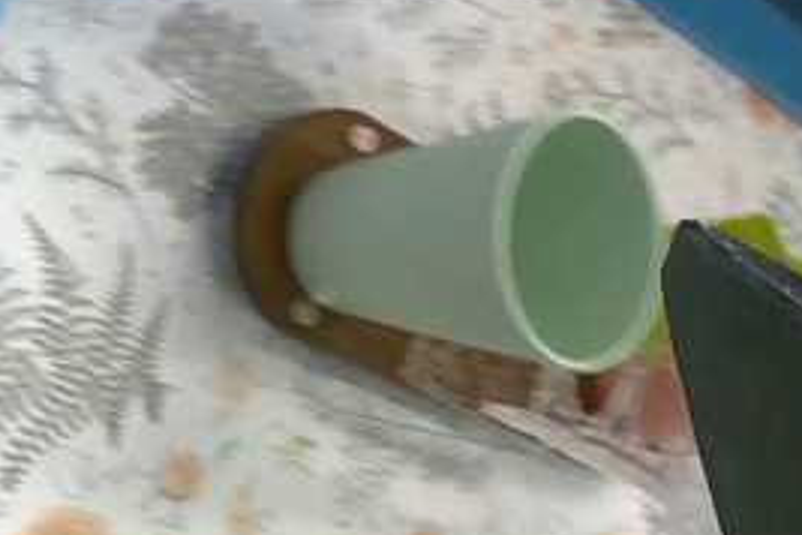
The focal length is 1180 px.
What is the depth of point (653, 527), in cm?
65.2
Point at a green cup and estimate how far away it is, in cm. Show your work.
Location: (554, 293)
Endpoints: (476, 136), (476, 347)
Size in pixels = 347 - 136 = 211 px
True size ≈ 7.1 cm
Distance = focal length · true size / size in pixels = 1180 · 7.1 / 211 = 39.7 cm
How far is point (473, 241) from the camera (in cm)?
38.0
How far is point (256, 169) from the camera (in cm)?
47.1
